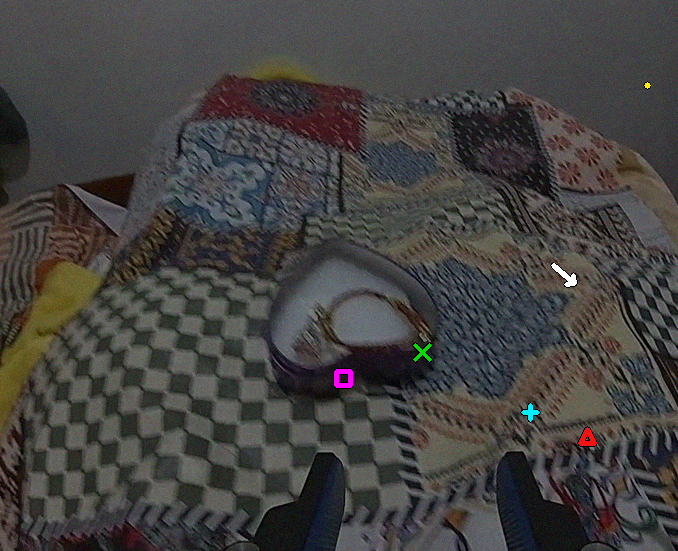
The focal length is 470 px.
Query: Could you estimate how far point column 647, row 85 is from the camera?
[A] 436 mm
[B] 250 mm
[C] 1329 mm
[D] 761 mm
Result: C
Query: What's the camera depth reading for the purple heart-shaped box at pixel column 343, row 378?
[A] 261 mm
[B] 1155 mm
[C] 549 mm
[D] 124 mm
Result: A
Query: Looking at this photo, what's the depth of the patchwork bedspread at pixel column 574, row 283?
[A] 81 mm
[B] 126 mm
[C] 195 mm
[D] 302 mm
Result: D
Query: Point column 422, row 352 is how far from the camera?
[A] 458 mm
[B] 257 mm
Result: B
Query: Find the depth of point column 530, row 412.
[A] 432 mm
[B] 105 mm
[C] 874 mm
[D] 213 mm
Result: D
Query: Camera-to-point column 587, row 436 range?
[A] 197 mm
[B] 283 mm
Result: A
